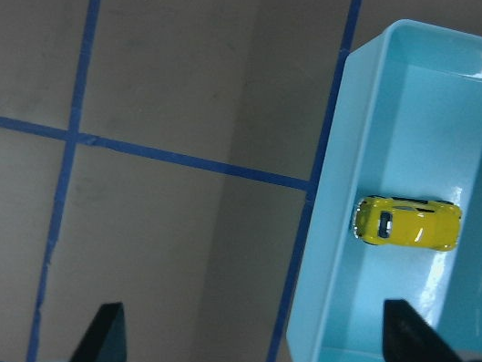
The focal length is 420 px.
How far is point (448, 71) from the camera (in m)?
0.414
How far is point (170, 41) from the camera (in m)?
0.397
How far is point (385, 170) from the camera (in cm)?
42.5
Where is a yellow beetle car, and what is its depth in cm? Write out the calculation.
Position in the image: (396, 221)
Endpoints: (404, 245), (408, 199)
Size in the image = sqrt((408 - 404)**2 + (245 - 199)**2) = 46 px
Actual size ~ 4.6 cm
Depth = focal length * actual size / size in the image = 420 * 4.6 / 46 = 42.0 cm
